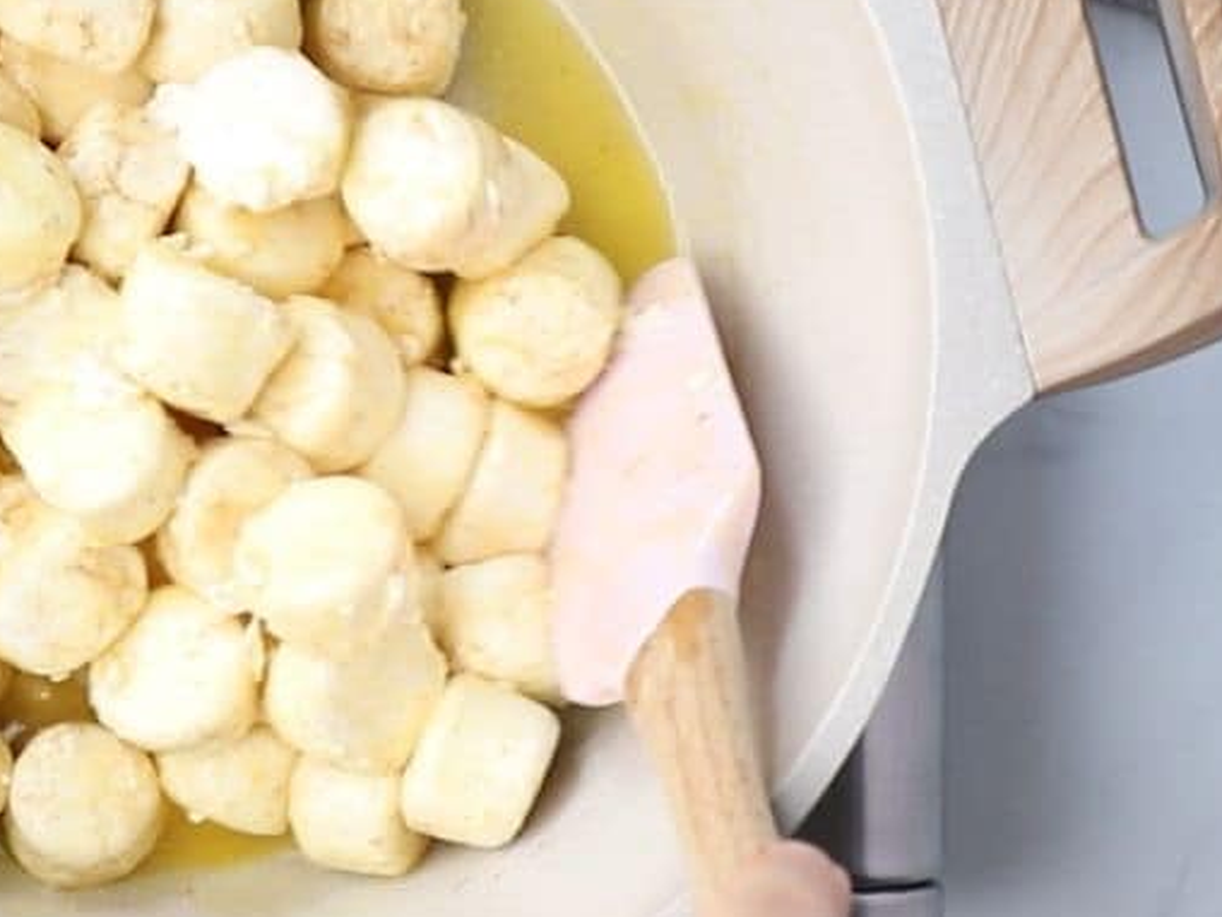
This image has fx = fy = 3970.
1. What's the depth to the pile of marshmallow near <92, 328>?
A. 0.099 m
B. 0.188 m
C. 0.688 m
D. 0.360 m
C
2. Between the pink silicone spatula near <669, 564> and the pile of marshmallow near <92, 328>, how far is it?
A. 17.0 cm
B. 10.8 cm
B
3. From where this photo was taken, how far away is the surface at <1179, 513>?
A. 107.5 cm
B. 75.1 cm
B
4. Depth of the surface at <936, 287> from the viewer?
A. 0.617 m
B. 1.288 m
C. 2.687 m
A
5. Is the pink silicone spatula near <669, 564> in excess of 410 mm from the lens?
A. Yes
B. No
A
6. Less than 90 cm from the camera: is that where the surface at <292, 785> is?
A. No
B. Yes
B
